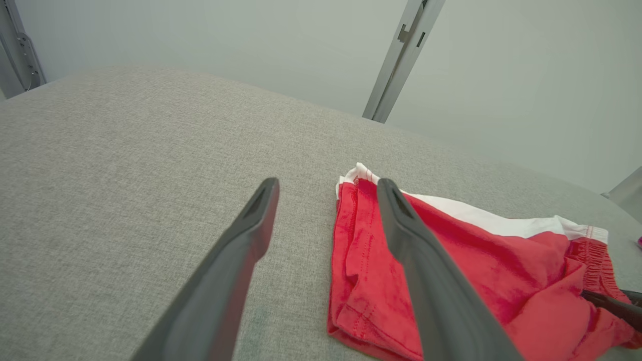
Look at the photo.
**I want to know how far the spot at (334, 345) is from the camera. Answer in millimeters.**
Approx. 152 mm

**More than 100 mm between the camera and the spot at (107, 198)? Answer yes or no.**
Yes

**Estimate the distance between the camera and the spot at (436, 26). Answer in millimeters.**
Approx. 585 mm

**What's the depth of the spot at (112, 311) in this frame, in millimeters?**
Approx. 134 mm

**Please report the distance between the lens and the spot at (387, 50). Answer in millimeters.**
Approx. 618 mm

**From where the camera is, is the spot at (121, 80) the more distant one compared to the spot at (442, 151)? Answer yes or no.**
No

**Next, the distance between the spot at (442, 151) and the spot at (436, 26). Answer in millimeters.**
Approx. 382 mm

